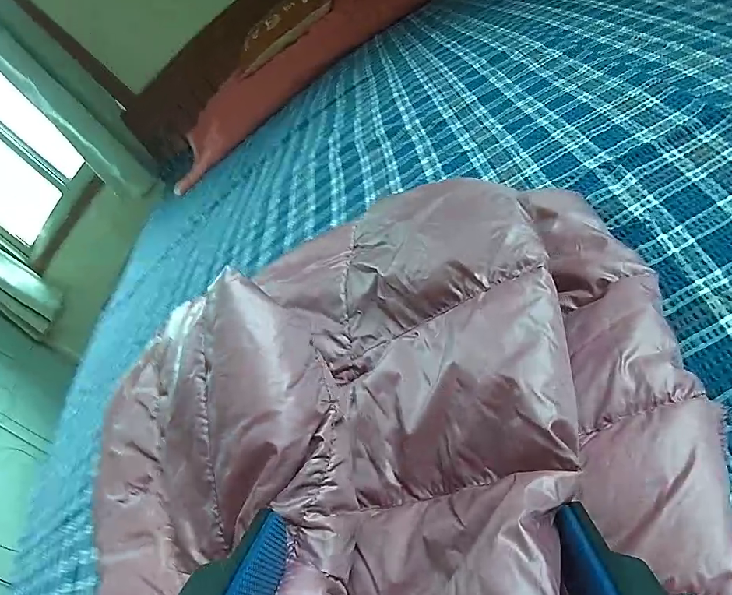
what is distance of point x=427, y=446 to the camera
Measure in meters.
0.14 m.
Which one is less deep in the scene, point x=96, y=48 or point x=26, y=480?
Point x=96, y=48.
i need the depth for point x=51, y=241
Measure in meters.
2.52 m.
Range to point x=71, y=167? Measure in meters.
2.39 m.
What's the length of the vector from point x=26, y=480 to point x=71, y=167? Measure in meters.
1.82 m.
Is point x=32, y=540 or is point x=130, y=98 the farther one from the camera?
Point x=130, y=98.
